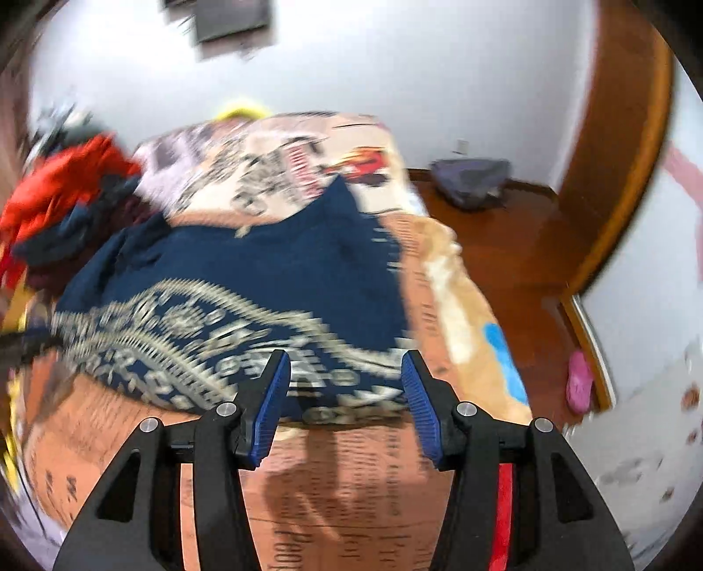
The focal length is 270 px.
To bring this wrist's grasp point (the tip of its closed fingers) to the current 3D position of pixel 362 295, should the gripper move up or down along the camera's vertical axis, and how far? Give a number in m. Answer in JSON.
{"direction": "up", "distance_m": 0.034}

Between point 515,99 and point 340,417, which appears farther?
point 515,99

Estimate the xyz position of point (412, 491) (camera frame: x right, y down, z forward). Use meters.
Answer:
(0.044, 0.125, 0.132)

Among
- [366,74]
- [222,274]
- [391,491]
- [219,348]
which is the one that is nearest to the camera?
[391,491]

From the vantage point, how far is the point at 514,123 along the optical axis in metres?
1.186

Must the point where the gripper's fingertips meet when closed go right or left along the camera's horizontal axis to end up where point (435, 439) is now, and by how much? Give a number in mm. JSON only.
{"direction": "right", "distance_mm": 25}

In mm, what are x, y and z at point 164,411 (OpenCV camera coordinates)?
(-139, 94, 163)

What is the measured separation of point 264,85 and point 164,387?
1475 mm

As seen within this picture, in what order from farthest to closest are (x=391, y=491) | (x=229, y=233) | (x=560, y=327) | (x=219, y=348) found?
(x=560, y=327), (x=229, y=233), (x=219, y=348), (x=391, y=491)

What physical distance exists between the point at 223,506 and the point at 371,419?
130 mm

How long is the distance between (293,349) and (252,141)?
0.612 metres

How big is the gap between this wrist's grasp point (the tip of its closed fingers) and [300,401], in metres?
0.039

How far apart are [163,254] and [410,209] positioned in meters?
0.420

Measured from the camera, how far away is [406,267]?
0.284 metres

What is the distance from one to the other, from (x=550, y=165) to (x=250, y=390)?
223.4 cm

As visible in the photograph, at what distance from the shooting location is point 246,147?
0.565 meters

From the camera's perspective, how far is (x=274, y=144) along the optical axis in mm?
580

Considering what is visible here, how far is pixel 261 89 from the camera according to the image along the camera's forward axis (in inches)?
42.24

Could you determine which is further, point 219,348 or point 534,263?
point 534,263

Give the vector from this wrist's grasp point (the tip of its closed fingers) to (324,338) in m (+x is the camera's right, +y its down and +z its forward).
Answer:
(-0.013, -0.007, 0.039)

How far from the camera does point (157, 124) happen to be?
1.083m

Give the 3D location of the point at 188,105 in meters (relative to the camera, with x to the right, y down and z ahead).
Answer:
(-0.857, -1.040, 1.053)

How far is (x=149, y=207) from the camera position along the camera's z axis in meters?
0.411

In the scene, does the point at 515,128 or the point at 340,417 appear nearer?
the point at 340,417

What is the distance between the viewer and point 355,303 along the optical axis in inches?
7.54

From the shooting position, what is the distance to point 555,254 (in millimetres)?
1137

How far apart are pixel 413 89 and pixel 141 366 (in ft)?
5.144
